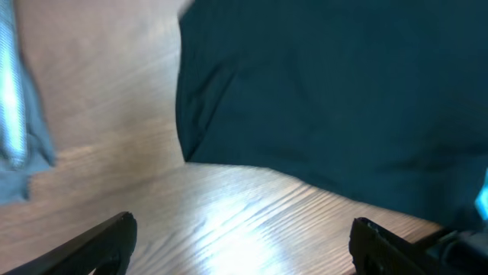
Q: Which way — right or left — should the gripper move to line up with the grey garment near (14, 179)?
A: left
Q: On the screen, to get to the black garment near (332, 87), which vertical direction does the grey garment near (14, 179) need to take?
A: up
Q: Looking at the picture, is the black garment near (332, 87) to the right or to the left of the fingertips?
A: right
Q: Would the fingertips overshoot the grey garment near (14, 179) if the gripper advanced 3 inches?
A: nope
